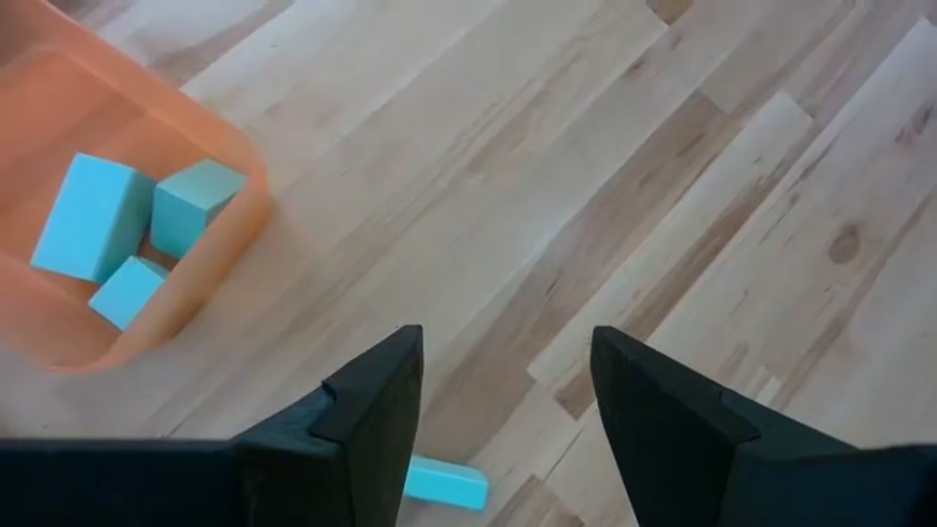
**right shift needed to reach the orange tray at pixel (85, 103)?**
nope

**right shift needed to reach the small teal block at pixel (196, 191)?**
nope

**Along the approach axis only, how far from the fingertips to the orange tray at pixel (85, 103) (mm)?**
193 mm along the approach axis.

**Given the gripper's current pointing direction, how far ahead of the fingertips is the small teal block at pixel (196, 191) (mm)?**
155 mm.

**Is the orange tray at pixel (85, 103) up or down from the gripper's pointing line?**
It's up.

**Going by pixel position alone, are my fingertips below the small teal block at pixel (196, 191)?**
Yep.

